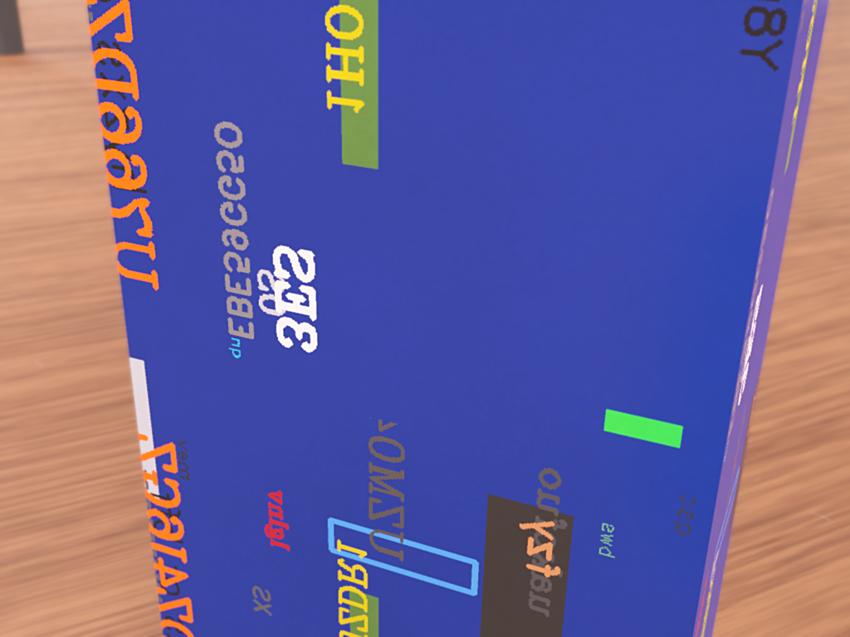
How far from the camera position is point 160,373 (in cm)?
16.3

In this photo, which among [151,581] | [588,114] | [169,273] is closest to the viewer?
[588,114]

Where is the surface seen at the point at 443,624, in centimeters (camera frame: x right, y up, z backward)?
(0.3, -4.8, -16.0)

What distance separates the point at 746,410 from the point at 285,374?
7.3 cm

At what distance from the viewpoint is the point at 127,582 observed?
263 mm

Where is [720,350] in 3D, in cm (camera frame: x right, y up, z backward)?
(3.6, -0.4, -12.3)

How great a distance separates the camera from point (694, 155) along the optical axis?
0.12 meters

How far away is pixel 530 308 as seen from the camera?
0.13m

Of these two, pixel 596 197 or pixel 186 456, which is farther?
pixel 186 456

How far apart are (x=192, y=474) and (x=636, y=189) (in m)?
0.09

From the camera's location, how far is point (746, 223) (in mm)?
116

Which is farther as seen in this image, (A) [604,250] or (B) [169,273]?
(B) [169,273]

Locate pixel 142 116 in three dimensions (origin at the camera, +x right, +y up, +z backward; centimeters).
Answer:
(-4.0, 2.9, -14.5)

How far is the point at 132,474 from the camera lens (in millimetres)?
306

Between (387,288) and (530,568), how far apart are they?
0.05 meters

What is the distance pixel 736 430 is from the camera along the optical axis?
14.5 centimetres

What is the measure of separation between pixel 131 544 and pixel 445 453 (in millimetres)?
160

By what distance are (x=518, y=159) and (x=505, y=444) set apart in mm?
41

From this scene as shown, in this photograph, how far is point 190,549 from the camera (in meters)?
0.18

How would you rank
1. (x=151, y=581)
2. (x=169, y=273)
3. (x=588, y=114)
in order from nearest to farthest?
(x=588, y=114), (x=169, y=273), (x=151, y=581)

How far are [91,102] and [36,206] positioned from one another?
221 mm

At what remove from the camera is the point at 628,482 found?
136mm

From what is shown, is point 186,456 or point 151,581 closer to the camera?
point 186,456
